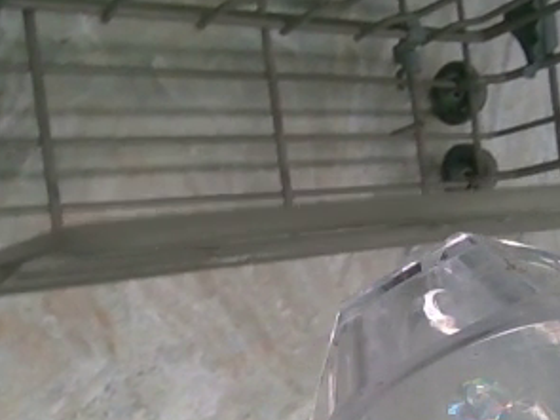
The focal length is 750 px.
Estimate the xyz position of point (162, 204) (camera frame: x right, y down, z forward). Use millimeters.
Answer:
(-55, -2, 350)

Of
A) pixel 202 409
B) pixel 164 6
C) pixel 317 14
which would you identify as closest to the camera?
pixel 202 409

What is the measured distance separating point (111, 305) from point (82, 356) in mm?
26

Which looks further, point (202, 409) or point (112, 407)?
point (202, 409)

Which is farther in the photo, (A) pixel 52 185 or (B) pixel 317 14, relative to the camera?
(B) pixel 317 14

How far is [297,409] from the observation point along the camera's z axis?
37.0cm

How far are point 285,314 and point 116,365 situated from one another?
0.305ft

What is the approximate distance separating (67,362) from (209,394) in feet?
0.231

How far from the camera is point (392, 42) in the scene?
1.471ft

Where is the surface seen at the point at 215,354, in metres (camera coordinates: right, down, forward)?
(-0.031, 0.069, 0.351)

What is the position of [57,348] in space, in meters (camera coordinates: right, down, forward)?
(-0.095, 0.059, 0.311)

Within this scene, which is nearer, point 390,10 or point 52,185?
point 52,185

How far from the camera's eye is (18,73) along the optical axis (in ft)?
1.063

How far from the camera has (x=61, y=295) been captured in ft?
1.038

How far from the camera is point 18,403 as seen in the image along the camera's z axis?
11.73 inches

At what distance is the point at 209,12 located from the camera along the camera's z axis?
0.378 m

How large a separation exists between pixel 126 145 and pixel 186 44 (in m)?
0.061

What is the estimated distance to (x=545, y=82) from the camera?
1.707 ft

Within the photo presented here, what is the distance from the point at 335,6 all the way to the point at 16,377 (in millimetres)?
253

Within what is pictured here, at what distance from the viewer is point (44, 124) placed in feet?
1.057

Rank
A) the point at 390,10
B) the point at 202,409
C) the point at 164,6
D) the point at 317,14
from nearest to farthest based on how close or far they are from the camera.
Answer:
the point at 202,409
the point at 164,6
the point at 317,14
the point at 390,10

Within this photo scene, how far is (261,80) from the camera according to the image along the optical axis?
0.393 meters

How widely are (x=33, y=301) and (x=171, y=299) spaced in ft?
0.209
